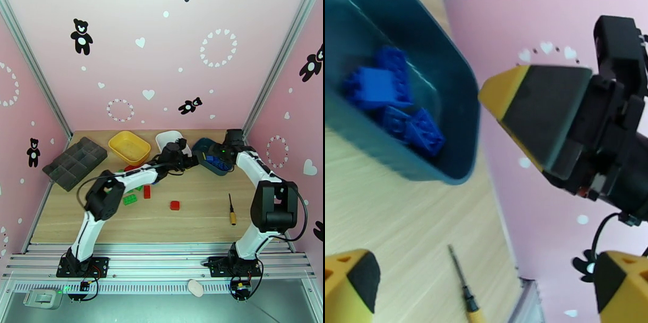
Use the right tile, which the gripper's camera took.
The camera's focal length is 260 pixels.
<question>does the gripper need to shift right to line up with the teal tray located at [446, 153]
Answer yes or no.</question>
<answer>no</answer>
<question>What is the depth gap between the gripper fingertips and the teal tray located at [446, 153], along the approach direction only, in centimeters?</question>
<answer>21.0</answer>
